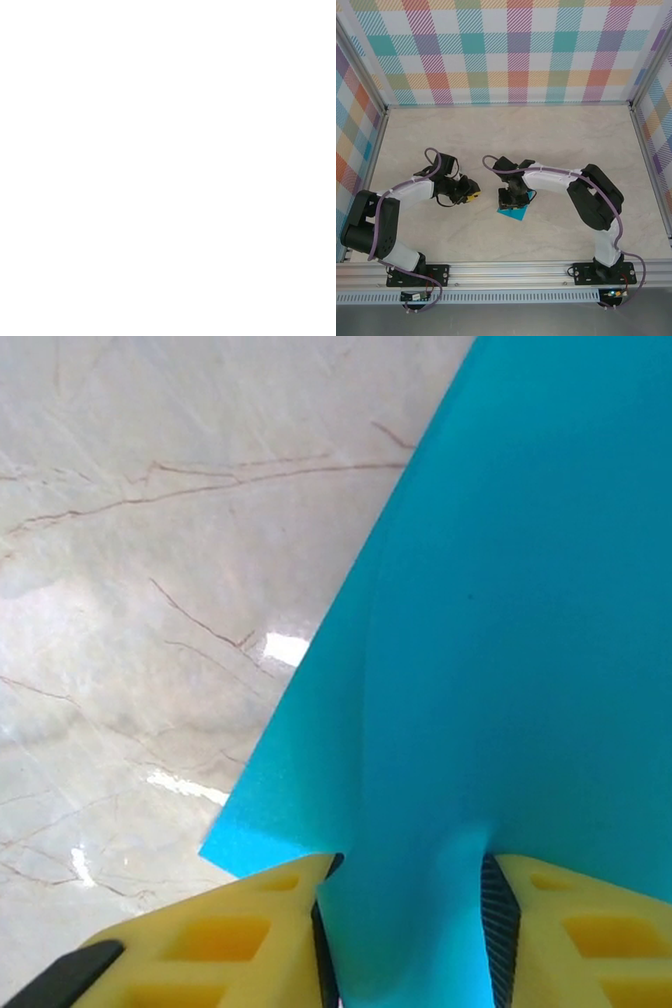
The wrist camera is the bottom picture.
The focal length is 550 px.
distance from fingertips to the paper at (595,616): 5.3 cm
